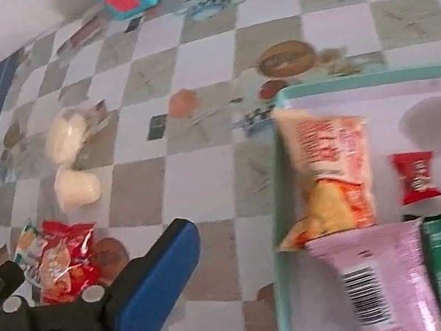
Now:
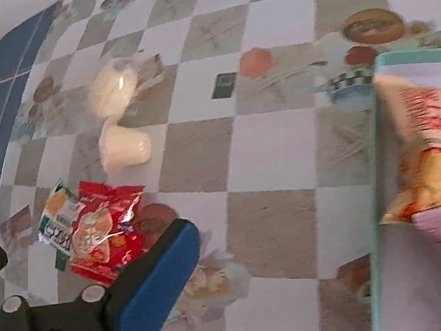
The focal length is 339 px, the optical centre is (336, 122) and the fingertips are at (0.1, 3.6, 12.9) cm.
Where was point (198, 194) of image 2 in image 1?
[140, 228]
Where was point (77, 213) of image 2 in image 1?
[42, 249]
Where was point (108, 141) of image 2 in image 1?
[62, 185]
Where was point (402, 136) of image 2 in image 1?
[297, 168]
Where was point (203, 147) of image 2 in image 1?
[142, 185]
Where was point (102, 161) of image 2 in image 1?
[59, 202]
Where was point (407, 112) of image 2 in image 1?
[301, 145]
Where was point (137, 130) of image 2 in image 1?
[87, 173]
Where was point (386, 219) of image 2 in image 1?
[283, 247]
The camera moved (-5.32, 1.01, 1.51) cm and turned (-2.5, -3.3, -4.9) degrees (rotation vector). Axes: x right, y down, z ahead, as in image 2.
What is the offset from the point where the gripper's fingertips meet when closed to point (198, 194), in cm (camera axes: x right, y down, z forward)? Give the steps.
Match in image 1: (140, 228)
Lens distortion: too large to triangulate
Estimated depth ≈ 24.2 cm
Right of the camera ≈ -10.6 cm
Down from the camera ≈ 5.5 cm
From the fingertips = (right, down, depth) - fingertips = (-10.6, 5.5, 24.2) - (0.1, 3.6, 12.9) = (-10.7, 1.9, 11.3) cm
Is that point where the fingertips would close? no
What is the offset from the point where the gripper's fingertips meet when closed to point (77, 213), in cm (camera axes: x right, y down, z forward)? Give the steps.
Match in image 1: (42, 249)
Lens distortion: too large to triangulate
Estimated depth ≈ 19.9 cm
Right of the camera ≈ -20.0 cm
Down from the camera ≈ 7.0 cm
From the fingertips = (right, down, depth) - fingertips = (-20.0, 7.0, 19.9) - (0.1, 3.6, 12.9) = (-20.1, 3.4, 7.0) cm
Is that point where the fingertips would close? no
